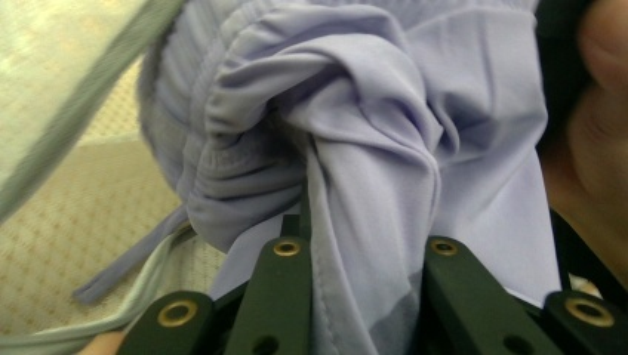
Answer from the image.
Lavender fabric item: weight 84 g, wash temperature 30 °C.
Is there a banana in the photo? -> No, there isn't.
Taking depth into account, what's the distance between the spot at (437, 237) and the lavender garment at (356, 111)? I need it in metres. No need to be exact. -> 0.04m
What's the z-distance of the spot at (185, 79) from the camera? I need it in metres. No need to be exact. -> 0.09m
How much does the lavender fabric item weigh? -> It weighs 84 g.
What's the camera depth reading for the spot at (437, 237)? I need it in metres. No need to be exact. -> 0.08m
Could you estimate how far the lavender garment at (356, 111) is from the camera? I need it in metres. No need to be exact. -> 0.08m
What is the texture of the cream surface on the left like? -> It has a regular pattern of small dots or dimples.
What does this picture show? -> Dark gripper fingers with brass-coloured rings are close to a bunched-up lavender fabric item, with a textured cream surface behind it and part of a hand at the right.
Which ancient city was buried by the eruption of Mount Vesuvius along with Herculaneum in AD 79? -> Pompeii was buried along with Herculaneum.
